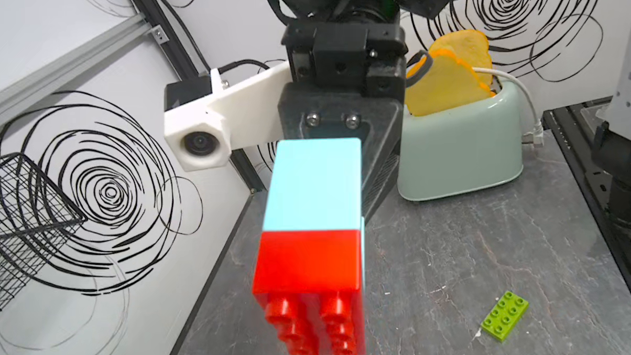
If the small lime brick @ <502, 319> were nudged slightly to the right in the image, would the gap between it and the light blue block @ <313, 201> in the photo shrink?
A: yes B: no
B
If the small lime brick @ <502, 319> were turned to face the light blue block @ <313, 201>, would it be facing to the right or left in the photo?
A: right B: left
B
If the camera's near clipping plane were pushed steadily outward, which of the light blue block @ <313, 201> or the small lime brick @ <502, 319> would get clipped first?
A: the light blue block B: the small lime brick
A
